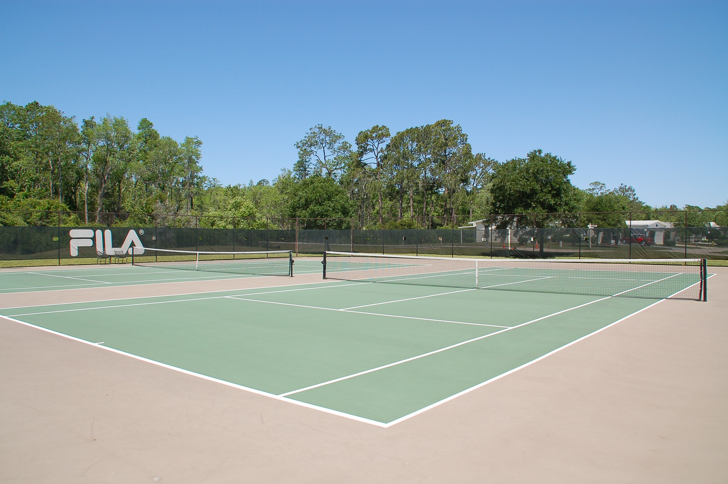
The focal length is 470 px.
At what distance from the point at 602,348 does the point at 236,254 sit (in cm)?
2959

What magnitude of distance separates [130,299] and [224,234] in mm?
20160

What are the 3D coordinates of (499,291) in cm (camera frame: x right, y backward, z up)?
(420, -1452, -152)

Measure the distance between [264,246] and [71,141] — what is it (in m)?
37.1

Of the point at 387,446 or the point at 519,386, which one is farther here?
the point at 519,386

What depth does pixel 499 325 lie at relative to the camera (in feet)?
29.5

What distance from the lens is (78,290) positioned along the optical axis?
45.2ft

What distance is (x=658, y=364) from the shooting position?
6.19 metres

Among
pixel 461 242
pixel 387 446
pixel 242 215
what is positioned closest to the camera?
pixel 387 446

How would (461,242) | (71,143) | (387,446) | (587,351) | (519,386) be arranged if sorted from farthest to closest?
(71,143)
(461,242)
(587,351)
(519,386)
(387,446)

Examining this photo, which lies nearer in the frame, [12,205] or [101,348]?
[101,348]

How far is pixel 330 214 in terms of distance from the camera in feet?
148

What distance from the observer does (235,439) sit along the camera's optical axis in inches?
152

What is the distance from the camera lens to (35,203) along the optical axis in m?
42.9

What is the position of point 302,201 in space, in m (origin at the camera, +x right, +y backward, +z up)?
(-6.01, -45.81, 3.97)

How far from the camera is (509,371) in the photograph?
5863 mm

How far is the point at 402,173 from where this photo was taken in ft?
210

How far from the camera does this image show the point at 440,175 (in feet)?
211

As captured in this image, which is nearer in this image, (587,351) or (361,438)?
(361,438)

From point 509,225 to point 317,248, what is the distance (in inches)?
569

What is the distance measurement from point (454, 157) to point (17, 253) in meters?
52.4

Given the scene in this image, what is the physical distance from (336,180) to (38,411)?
213 ft

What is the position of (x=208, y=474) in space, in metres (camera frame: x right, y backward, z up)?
(-1.08, -3.25, -1.61)
